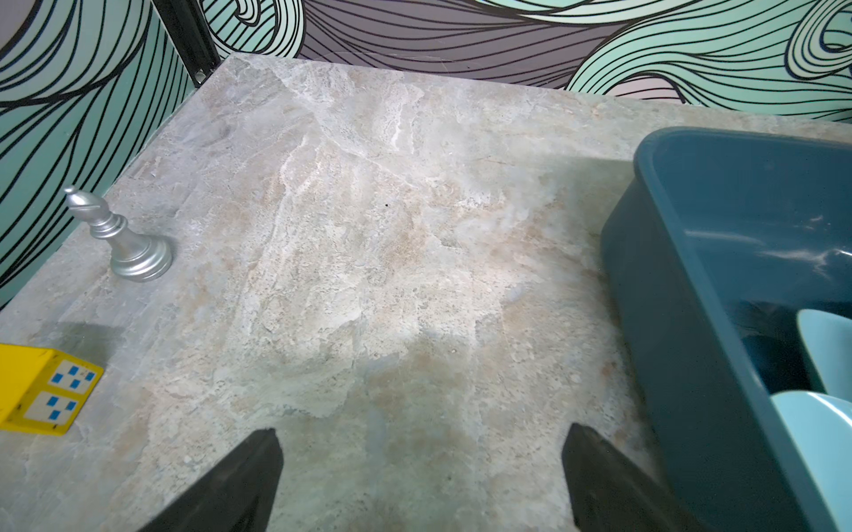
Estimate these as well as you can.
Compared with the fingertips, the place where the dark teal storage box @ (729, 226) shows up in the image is higher.
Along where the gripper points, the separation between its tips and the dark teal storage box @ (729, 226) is 14.7 centimeters.
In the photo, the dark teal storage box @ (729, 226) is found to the right of the gripper.
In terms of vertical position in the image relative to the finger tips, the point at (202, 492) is further down.
